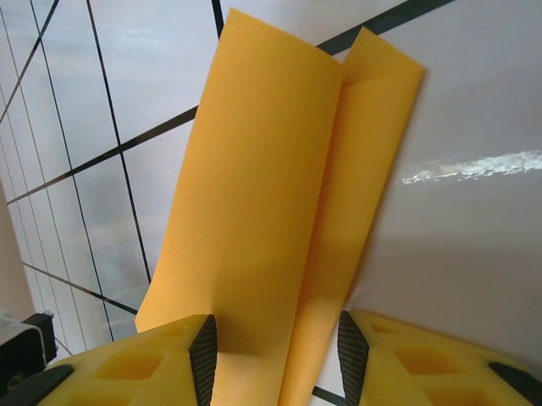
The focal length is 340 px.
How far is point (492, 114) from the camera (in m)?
0.06
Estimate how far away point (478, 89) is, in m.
0.06
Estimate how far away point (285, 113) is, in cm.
7.1
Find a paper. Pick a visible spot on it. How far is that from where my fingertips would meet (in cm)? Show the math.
Where the fingertips would meet: at (278, 329), depth ~ 9.3 cm
Paper: at (232, 262), depth ~ 8.4 cm
Ahead = object depth - fingertip depth = 8.4 - 9.3 = -0.9 cm
Right of the fingertips ~ -1.2 cm
Down from the fingertips ~ -2.0 cm
Straight-line distance = sqrt(ahead**2 + right**2 + down**2) = sqrt((-0.9)**2 + (-1.2)**2 + (-2.0)**2) = 2.5 cm
